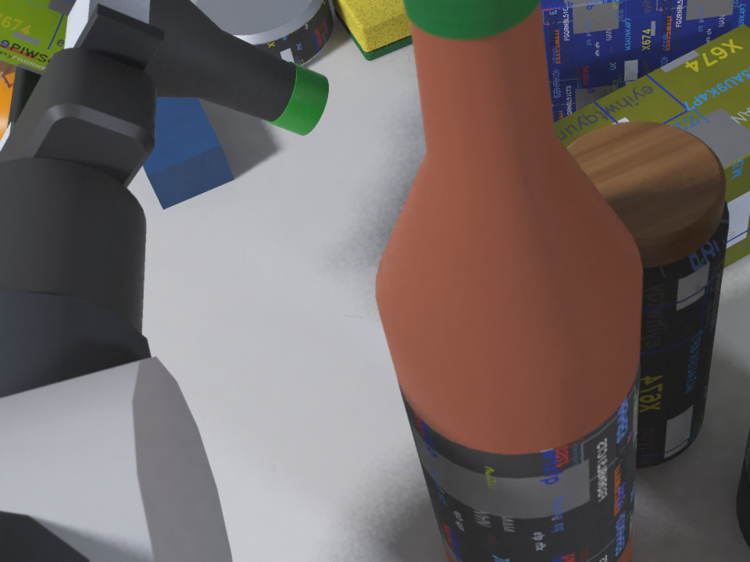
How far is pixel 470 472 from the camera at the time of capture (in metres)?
0.329

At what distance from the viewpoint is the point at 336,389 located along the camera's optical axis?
0.518 metres

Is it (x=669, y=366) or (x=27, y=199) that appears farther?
(x=669, y=366)

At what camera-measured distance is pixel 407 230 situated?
0.932ft

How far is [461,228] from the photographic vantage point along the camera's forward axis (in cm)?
26.6

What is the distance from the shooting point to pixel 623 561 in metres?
0.412

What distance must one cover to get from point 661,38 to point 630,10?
0.025 m

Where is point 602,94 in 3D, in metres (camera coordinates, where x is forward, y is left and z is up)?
(0.563, -0.119, 0.097)

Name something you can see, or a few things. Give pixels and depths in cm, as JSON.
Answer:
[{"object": "block", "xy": [184, 152], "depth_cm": 59.9}]

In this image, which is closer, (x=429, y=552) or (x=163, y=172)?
(x=429, y=552)

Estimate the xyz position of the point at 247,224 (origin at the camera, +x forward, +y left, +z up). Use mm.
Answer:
(596, 71, 31)

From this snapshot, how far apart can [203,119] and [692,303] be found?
13.03 inches

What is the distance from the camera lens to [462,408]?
0.299m

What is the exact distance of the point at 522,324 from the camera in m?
0.275

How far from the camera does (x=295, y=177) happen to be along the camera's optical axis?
61.2 centimetres

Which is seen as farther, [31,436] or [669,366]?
[669,366]

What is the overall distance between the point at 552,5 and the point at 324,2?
187mm

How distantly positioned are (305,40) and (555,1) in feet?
0.611
